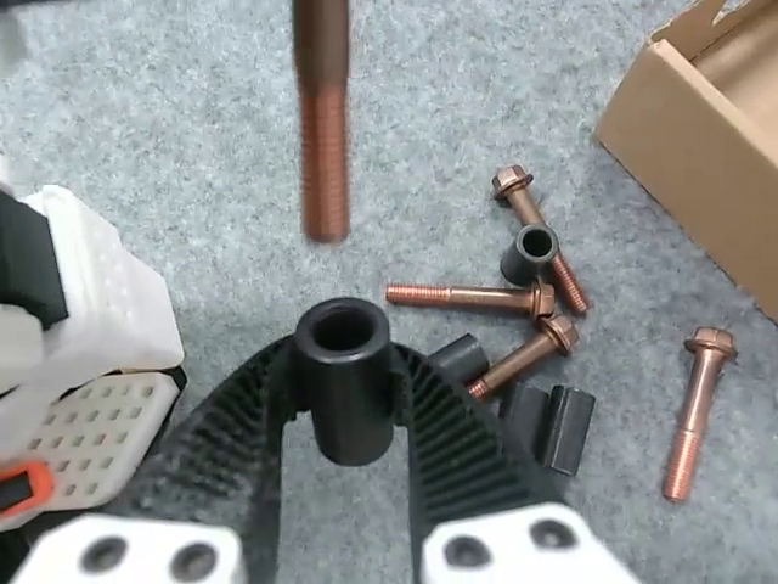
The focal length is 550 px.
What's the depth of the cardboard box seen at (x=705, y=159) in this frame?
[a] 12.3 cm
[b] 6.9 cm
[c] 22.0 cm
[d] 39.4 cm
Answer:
c
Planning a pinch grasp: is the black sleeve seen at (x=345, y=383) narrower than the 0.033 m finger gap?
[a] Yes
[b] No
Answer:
a
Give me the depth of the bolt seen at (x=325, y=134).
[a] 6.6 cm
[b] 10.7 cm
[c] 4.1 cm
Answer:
b
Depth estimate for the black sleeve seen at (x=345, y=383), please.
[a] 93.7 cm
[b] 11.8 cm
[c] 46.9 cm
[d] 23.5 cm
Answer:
b
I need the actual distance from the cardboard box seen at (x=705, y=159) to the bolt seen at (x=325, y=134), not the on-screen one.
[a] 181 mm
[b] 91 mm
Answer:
a
